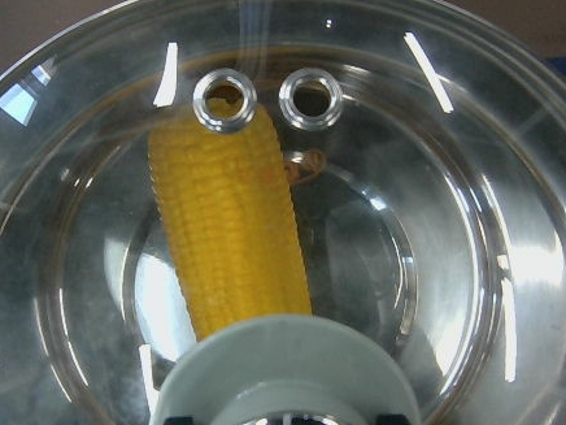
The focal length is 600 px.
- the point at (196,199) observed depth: 9 inches
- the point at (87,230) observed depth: 9 inches
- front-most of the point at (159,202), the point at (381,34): the point at (381,34)
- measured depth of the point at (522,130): 8 inches
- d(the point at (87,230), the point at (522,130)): 6 inches
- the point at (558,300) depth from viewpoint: 9 inches
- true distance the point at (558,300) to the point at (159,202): 6 inches
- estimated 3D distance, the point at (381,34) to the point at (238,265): 4 inches
